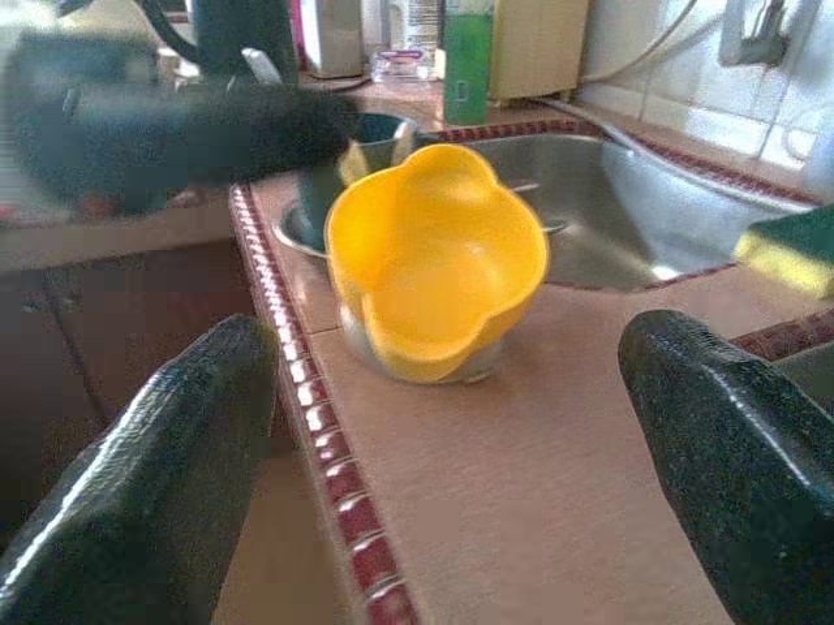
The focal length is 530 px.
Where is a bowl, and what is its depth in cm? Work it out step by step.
Pixel: (438, 275)
Edge pixels: (335, 202), (520, 318)
Apparent size = √((520 - 335)² + (318 - 202)²) = 218 px
Actual size ≈ 10.4 cm
Depth = focal length × actual size / apparent size = 530 × 10.4 / 218 = 25.3 cm
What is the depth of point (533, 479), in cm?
21.3
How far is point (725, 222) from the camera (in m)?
0.540
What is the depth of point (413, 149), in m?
0.313
